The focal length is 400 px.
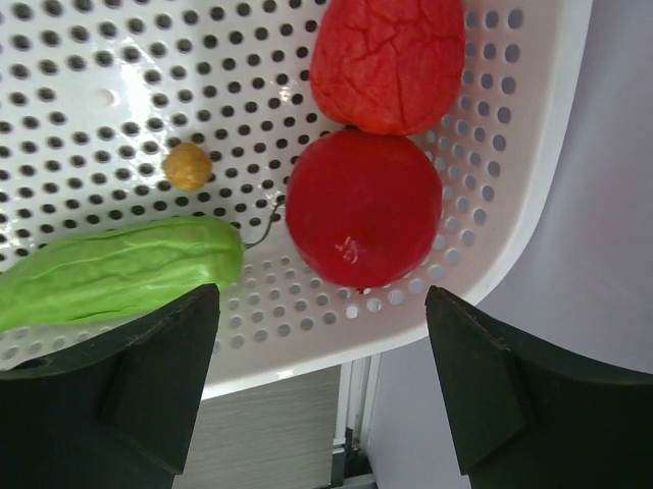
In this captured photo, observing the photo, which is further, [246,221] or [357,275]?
[246,221]

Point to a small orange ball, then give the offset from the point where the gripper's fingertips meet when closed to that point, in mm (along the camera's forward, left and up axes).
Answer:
[188,166], offset (43, 65, 55)

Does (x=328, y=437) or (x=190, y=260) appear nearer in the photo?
(x=190, y=260)

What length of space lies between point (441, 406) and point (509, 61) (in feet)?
0.687

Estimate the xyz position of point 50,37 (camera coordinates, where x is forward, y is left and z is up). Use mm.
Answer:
(170, 120, 89)

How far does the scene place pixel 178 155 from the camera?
0.193 metres

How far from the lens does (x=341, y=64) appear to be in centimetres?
15.2

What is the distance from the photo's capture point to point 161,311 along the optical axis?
0.110 metres

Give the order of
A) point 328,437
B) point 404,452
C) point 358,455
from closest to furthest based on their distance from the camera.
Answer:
1. point 404,452
2. point 328,437
3. point 358,455

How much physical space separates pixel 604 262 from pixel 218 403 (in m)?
0.279

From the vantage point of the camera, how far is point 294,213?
183 millimetres

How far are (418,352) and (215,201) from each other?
0.581 feet

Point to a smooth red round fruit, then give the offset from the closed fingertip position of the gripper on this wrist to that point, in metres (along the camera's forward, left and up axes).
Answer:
(364, 207), offset (0.017, -0.018, 0.033)

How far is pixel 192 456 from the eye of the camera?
0.337 metres

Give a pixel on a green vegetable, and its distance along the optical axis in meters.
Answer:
[112,270], 0.184 meters

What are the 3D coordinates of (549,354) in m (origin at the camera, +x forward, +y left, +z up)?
(0.082, -0.046, -0.023)

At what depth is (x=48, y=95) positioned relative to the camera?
7.13 inches

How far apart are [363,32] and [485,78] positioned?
5.9 centimetres

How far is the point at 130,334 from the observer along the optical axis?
0.092 meters

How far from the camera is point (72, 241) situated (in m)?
0.189
